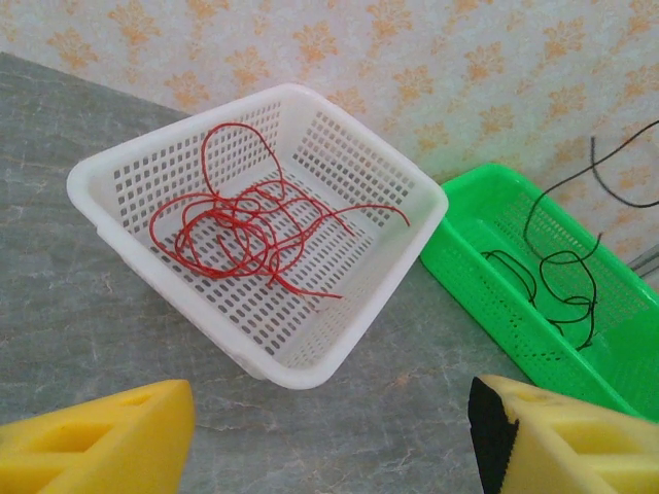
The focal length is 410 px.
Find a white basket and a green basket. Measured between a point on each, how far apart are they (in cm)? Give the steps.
White basket: at (286, 339), depth ≈ 41.6 cm
Green basket: at (614, 373), depth ≈ 57.4 cm
Offset in the image plane ≈ 46.1 cm
Depth offset = 57.4 − 41.6 = 15.8 cm
Straight-line distance = √(offset in the image plane² + depth offset²) = √(46.1² + 15.8²) = 48.7 cm
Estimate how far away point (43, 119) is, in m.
0.47
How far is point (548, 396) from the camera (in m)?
0.08
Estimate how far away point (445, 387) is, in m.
0.46
